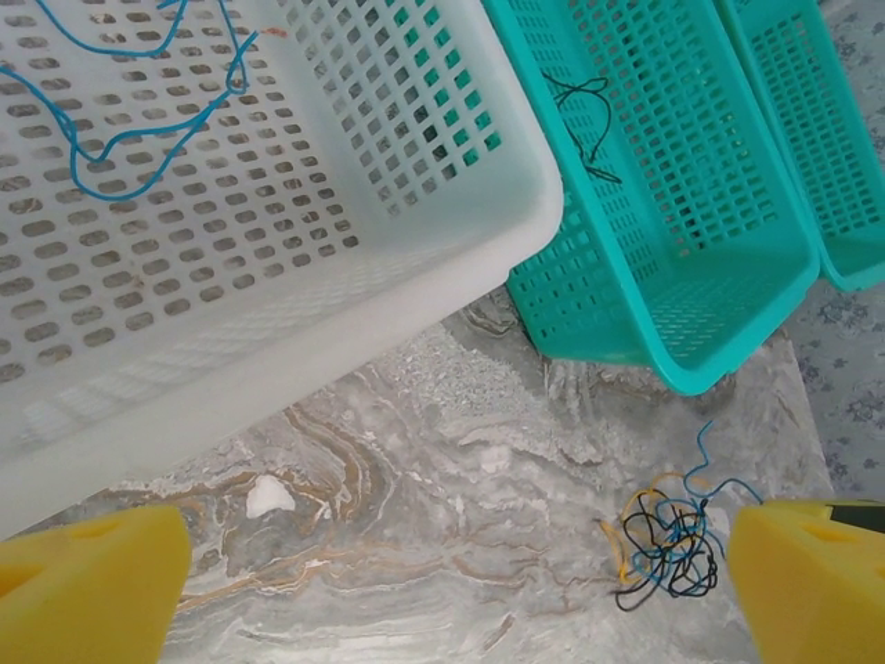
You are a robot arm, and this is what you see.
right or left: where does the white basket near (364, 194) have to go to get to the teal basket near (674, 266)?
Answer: Right
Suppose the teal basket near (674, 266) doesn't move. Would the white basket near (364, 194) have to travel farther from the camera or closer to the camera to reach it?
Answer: Farther
